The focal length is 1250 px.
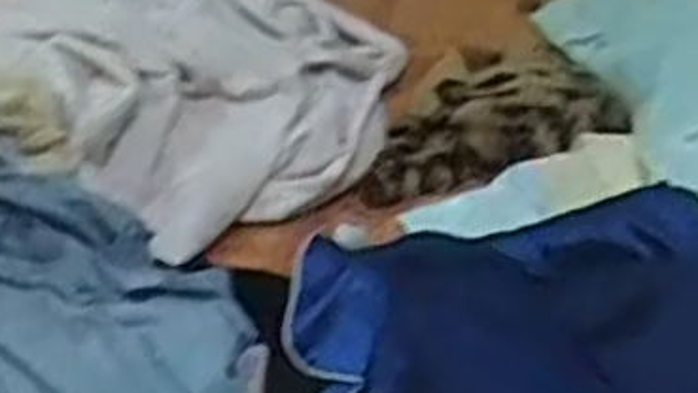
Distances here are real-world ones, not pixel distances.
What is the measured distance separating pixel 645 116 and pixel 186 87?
38.2 cm

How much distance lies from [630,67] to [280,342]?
0.406m

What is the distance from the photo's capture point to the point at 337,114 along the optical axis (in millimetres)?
1064

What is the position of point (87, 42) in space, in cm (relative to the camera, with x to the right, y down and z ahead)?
(-21.8, -12.9, 103.7)

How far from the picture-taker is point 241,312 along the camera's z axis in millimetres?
839

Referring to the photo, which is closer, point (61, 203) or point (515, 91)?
point (61, 203)

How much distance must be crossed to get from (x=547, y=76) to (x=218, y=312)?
1.526 ft

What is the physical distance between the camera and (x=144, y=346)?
78.0 cm

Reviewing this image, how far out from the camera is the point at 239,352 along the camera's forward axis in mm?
801

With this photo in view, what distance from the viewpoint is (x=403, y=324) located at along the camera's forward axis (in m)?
0.840

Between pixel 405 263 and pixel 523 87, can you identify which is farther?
pixel 523 87

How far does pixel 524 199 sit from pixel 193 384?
1.241ft

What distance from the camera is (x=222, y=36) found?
1158 mm

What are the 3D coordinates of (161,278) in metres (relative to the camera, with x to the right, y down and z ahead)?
(-0.126, 0.055, 0.835)

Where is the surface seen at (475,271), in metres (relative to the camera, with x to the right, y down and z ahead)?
(0.090, 0.054, 0.906)

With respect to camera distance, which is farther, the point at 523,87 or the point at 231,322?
the point at 523,87

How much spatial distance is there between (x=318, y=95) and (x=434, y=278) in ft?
0.861

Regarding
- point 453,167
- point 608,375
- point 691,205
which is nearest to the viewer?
point 608,375

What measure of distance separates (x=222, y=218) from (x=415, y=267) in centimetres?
19.3

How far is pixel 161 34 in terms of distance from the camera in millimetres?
1095

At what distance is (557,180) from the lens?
1.048 meters

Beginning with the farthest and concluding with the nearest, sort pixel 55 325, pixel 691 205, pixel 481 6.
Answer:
pixel 481 6, pixel 691 205, pixel 55 325

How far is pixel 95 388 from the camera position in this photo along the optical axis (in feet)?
2.436
